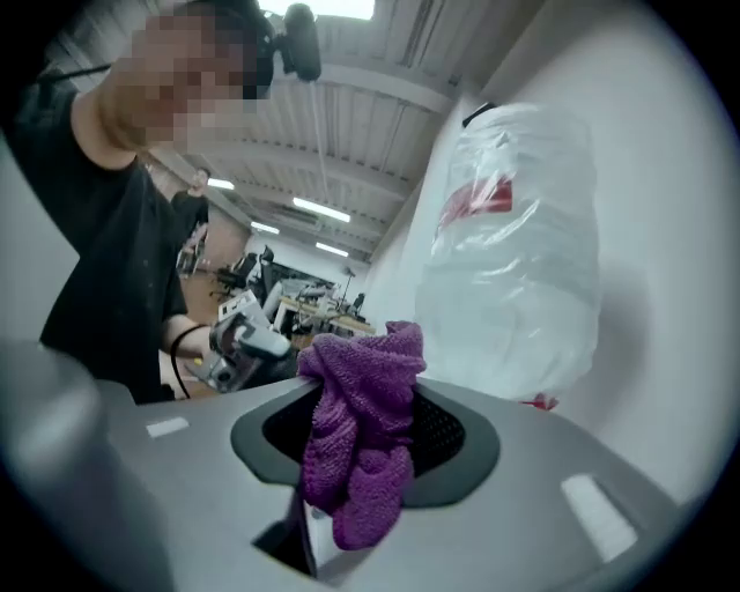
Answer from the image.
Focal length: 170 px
The purple cloth at (360, 428) appears at a camera distance of 76 mm.
The spot at (491, 208) is at a depth of 123 mm.
The spot at (429, 423) appears at a camera distance of 71 mm.
The Euclidean distance from the purple cloth at (360, 428) to the spot at (524, 298) measures 135 mm.
The distance of the spot at (491, 208) from the spot at (429, 423) is about 165 mm.
